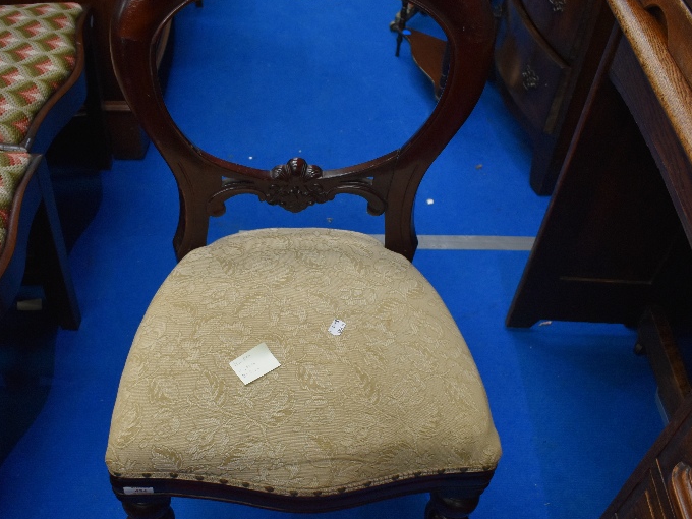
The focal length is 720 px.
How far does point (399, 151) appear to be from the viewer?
1190 millimetres

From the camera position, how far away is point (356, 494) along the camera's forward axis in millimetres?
1045

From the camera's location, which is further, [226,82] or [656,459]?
[226,82]

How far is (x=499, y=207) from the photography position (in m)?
2.25

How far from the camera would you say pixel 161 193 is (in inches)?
86.3

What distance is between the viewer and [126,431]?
991 millimetres

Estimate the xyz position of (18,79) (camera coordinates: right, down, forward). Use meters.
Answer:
(-0.74, -0.41, 1.60)

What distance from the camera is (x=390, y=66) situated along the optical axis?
9.29ft

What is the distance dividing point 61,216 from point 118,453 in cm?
124

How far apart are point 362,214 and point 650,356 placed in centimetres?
88

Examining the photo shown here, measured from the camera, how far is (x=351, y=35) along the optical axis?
3.01 meters

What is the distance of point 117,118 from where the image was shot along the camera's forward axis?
224 centimetres

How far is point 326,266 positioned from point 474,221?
1070mm

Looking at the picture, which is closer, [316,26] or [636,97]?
[636,97]

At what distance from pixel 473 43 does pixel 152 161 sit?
1503mm

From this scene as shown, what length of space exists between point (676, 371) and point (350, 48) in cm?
183

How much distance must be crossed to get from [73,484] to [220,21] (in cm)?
215

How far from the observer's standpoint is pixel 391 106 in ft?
8.62

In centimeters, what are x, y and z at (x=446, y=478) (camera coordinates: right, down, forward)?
(15, 33, 107)

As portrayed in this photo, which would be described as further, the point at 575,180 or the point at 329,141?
the point at 329,141

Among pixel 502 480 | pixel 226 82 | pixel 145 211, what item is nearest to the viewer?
pixel 502 480

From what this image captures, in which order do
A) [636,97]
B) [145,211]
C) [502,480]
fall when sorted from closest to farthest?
[636,97] < [502,480] < [145,211]

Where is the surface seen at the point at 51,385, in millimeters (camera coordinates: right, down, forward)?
(-697, 297, 1651)
